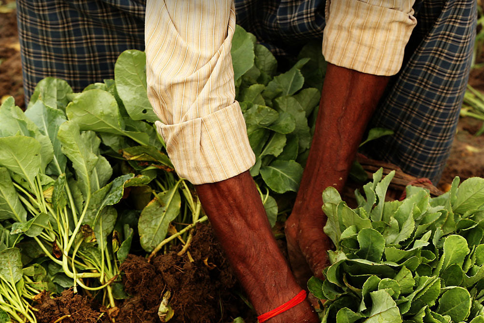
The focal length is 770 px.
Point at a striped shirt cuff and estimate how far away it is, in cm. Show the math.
Pixel: (209, 145)
Endpoints: (166, 149), (248, 142)
Apparent span = √((248 - 166)² + (149 - 142)²) = 82 px
Actual span ≈ 11.0 cm
Distance = focal length · actual span / apparent span = 770 · 11.0 / 82 = 103.3 cm
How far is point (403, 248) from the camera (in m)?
1.11
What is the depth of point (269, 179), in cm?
126.9
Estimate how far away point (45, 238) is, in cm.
123.1
